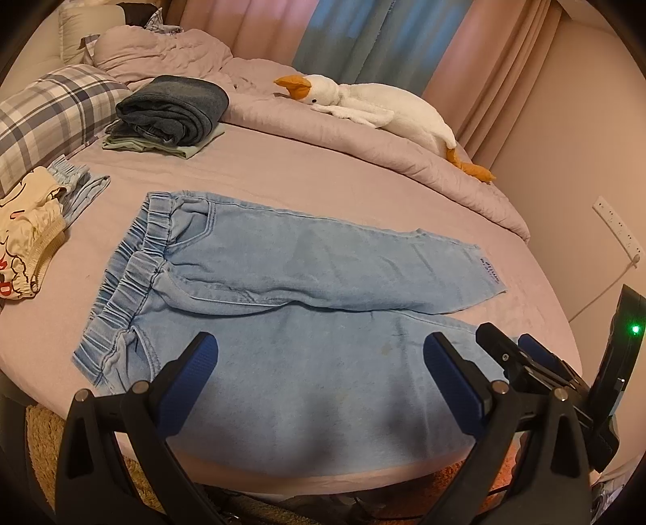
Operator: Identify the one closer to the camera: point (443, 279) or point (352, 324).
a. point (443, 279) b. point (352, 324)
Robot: b
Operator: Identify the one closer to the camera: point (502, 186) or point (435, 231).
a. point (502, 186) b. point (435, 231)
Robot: b
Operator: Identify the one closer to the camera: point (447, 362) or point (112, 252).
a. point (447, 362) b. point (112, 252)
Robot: a
